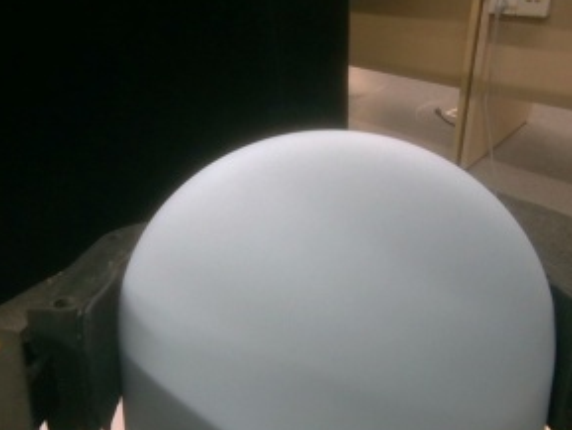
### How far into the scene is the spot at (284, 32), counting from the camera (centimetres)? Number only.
117.2

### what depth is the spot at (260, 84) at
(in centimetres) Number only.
115.7

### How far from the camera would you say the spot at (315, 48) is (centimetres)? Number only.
124.4

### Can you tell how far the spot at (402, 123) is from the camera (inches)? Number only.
84.3

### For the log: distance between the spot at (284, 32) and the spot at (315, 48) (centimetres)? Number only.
11.7

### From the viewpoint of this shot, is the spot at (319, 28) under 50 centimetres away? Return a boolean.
false

